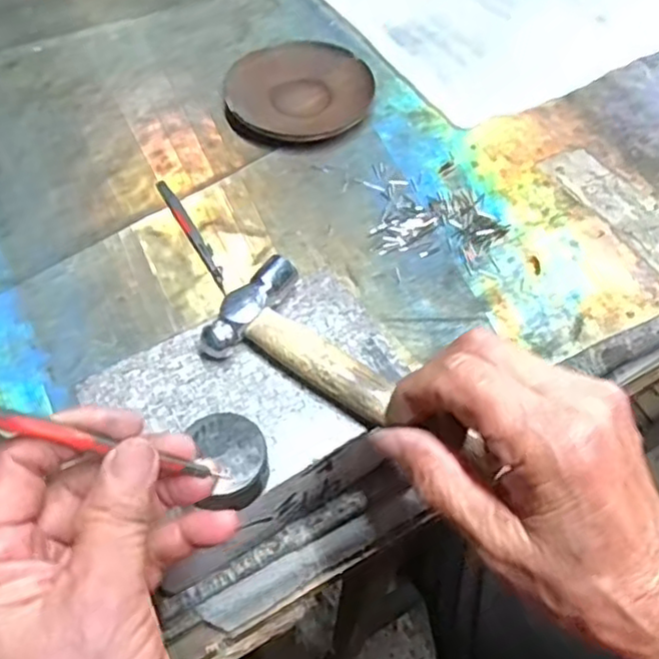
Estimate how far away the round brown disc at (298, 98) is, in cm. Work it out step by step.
Edges: (223, 92), (375, 92)
Real size ≈ 12.1 cm
Size in the image = 375 − 223 = 152 px
Focal length ≈ 660 px
Distance = focal length × real size ÷ size in the image = 660 × 12.1 ÷ 152 = 52.5 cm
